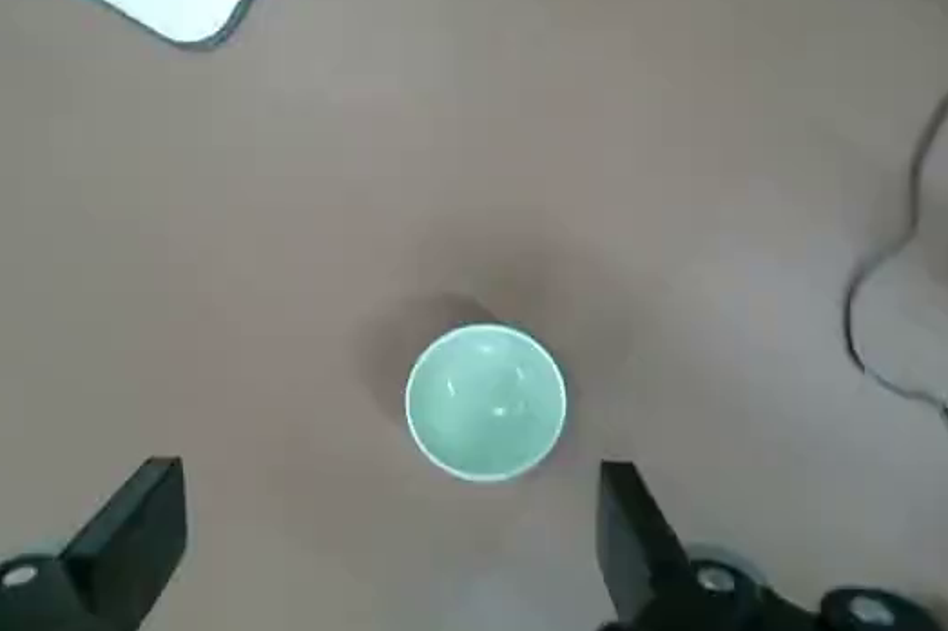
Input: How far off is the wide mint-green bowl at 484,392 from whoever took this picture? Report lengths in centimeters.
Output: 56.9 centimeters
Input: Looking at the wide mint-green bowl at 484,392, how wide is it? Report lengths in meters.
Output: 0.122 meters
